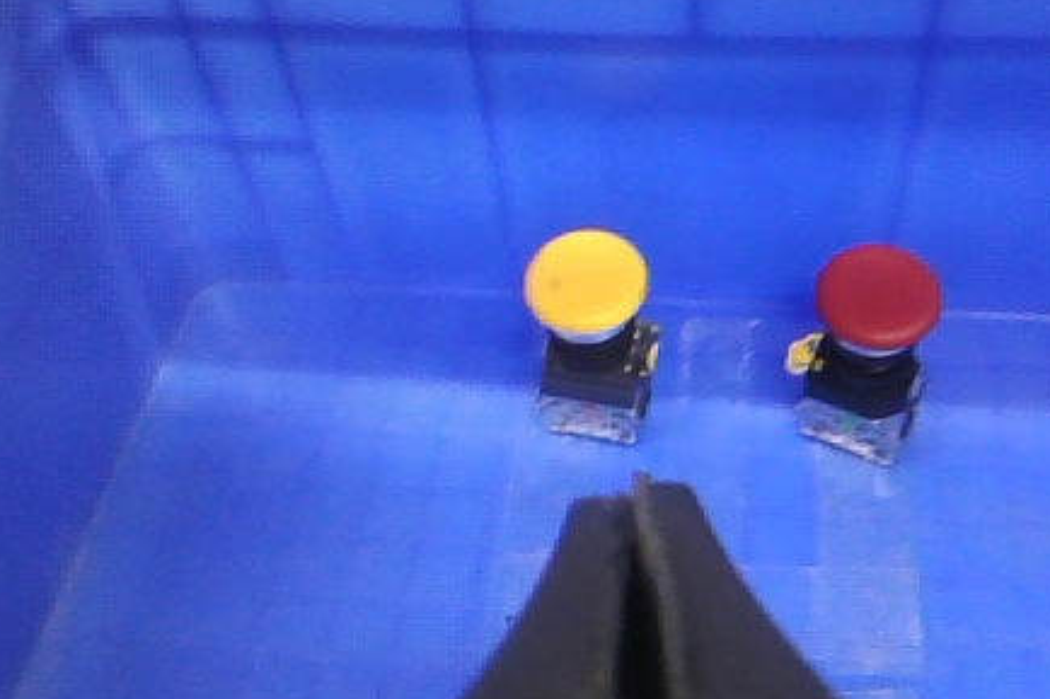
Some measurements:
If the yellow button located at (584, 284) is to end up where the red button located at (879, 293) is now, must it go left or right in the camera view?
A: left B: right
B
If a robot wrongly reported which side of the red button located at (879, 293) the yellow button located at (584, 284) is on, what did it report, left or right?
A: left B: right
B
